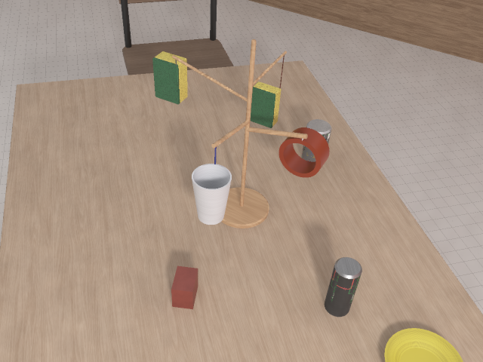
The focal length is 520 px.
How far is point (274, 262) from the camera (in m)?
1.17
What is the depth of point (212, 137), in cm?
150.1
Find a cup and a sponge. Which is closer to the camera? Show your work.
Cup: pixel (209, 197), depth: about 99.3 cm
Sponge: pixel (170, 78), depth: about 114.7 cm
Depths: 99.3 < 114.7
Closer to the camera: cup
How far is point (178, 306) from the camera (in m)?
1.06
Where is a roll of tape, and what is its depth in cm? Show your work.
Position in the image: (297, 162)
Opposite edges: (287, 169), (322, 135)
Size in the image = sqrt((322 - 287)^2 + (169 - 135)^2) = 49 px
Real size: about 10.8 cm
Depth = focal length * real size / size in the image = 520 * 10.8 / 49 = 114.6 cm
